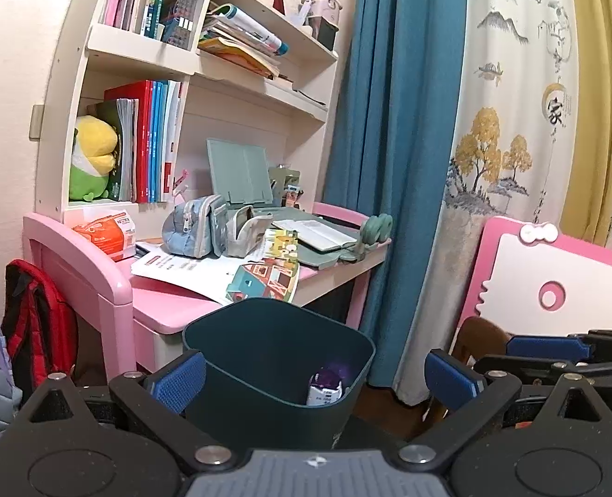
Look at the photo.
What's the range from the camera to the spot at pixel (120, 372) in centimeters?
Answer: Estimated at 42.6 cm.
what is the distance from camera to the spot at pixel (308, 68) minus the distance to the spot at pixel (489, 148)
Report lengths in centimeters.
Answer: The gap is 26.9 cm.
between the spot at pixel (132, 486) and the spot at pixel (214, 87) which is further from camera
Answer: The spot at pixel (214, 87), by depth.
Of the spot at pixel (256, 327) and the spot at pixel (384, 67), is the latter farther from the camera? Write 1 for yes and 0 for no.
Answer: 1
